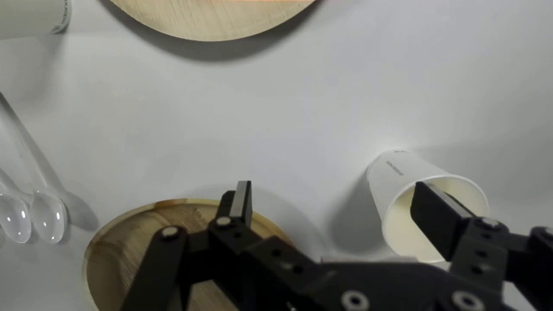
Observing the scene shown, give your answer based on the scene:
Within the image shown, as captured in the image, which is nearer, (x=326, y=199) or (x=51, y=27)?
(x=51, y=27)

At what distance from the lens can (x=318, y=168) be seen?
1.020 feet

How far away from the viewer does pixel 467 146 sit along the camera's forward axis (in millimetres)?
300

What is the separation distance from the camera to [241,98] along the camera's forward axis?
286mm

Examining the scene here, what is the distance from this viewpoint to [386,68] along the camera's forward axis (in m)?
0.274

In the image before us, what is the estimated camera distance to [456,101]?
0.284 metres

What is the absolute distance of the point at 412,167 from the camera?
0.810ft

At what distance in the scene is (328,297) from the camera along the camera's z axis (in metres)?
0.070

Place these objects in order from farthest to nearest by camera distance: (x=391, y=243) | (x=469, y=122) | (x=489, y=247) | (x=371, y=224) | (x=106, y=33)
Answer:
(x=371, y=224) > (x=469, y=122) > (x=106, y=33) > (x=391, y=243) > (x=489, y=247)

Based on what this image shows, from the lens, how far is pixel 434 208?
5.40 inches

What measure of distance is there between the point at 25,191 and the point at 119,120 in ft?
0.467

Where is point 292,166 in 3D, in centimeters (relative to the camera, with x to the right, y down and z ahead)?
(2.1, 1.2, 31.0)

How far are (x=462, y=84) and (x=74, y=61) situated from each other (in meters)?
0.365

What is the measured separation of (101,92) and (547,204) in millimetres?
479

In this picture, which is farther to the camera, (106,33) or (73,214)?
(73,214)

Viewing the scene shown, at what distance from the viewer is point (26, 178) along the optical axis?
1.049 ft

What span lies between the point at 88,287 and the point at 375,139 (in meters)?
0.346

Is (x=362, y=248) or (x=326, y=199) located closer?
(x=326, y=199)

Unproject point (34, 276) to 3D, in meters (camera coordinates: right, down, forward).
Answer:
(-0.295, 0.151, 0.368)

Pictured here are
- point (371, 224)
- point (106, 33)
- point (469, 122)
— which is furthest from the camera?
point (371, 224)

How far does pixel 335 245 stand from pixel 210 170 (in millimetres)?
168

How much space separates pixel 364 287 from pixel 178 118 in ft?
0.847

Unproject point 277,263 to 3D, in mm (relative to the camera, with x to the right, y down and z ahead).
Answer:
(1, 31, 85)
